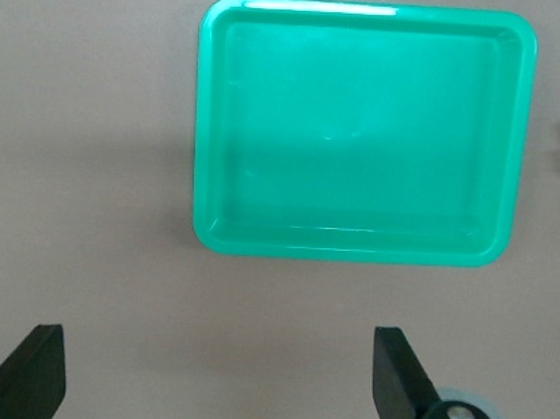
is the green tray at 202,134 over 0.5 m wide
no
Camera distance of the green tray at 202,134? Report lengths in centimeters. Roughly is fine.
53 cm
